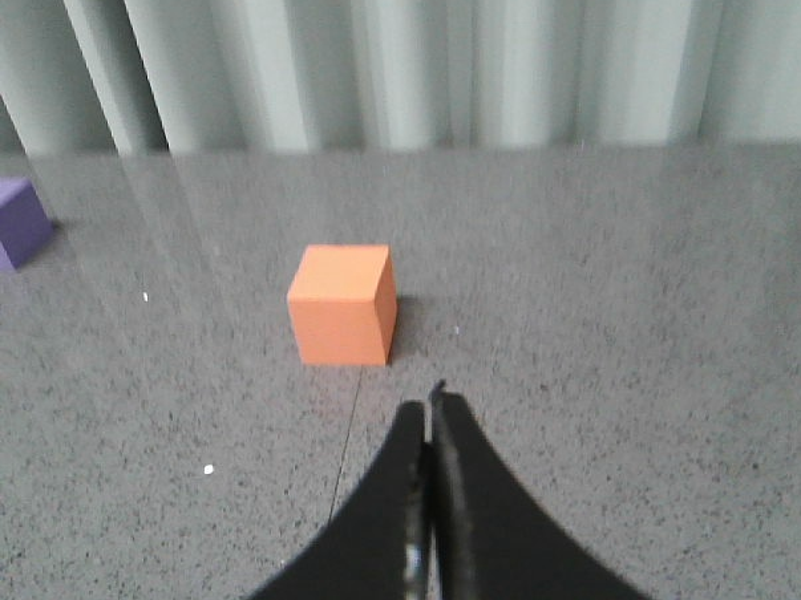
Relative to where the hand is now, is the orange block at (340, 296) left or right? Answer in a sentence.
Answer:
With respect to the fingers, the orange block at (340, 296) is located on the left.
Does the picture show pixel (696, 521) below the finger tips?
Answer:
Yes.
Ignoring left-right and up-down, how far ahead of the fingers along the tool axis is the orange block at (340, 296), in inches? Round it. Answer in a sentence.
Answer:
Only counting the approach direction, the orange block at (340, 296) is forward of the fingertip plane by 12 in.
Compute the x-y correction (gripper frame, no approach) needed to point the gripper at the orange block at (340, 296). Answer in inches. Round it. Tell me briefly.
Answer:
Move 2 in to the left and 4 in down.
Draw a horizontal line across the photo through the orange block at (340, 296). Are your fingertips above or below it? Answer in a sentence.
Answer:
In the photo, the fingertips are below the orange block at (340, 296).
